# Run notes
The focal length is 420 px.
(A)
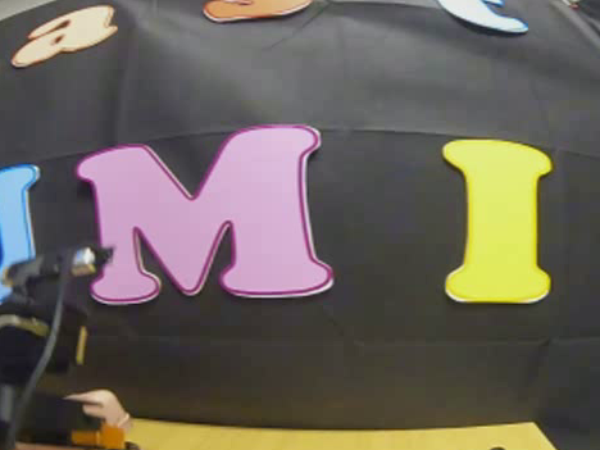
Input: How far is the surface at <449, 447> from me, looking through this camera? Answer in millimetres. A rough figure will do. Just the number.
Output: 516
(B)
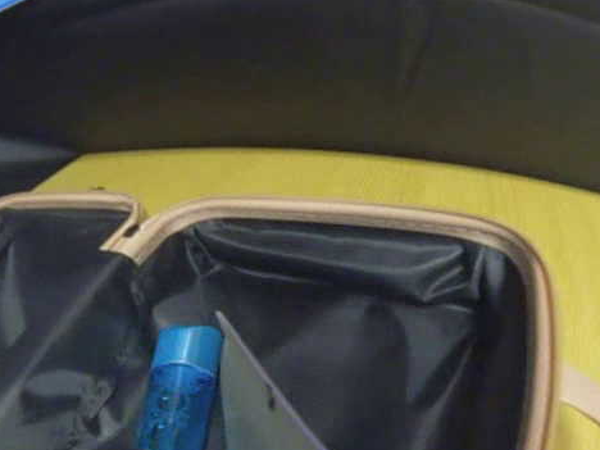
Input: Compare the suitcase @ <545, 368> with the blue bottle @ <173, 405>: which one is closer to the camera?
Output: suitcase
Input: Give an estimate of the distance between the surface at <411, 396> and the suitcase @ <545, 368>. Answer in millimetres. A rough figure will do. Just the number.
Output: 77
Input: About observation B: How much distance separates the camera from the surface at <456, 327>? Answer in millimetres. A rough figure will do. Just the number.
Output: 205
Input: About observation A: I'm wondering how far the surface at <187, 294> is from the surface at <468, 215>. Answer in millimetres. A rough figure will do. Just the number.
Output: 430
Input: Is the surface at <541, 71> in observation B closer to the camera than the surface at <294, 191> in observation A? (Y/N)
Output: Y
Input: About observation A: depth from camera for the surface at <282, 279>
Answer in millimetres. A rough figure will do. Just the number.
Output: 569
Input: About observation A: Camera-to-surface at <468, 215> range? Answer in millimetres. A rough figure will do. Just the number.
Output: 558
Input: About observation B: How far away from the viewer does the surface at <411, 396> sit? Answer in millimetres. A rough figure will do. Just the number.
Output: 181
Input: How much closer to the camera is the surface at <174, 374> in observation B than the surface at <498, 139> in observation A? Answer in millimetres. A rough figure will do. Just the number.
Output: 385
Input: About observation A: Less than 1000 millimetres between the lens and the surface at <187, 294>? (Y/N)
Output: Y
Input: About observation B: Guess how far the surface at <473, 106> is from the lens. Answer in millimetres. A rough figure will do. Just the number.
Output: 296
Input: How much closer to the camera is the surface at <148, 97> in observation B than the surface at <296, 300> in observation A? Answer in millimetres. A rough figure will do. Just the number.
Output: 217
